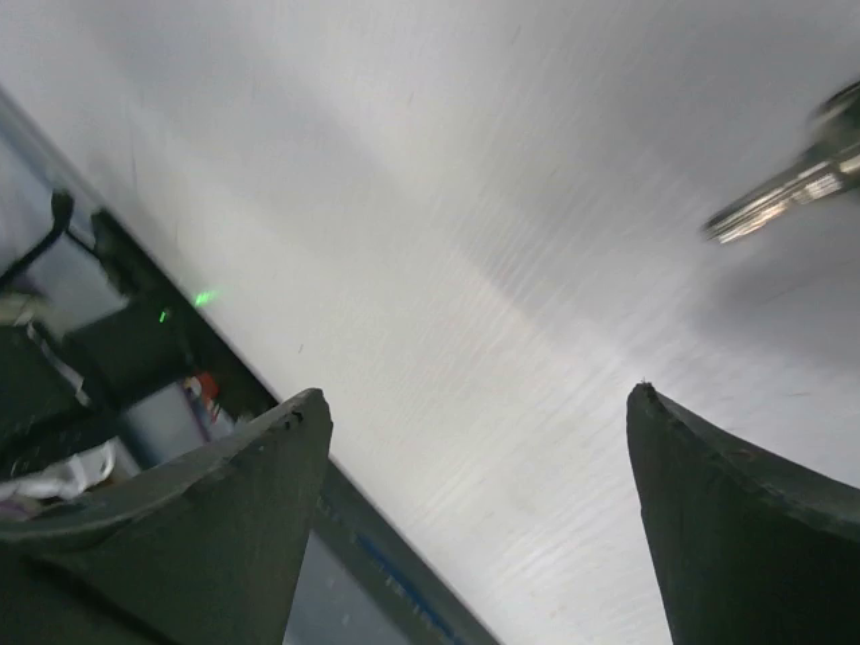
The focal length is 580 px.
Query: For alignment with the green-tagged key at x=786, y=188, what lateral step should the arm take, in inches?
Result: 2.7 right
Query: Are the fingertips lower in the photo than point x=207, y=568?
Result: No.
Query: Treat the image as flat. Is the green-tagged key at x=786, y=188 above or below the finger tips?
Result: Above.
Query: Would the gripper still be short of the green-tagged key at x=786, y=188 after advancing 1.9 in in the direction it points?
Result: No.
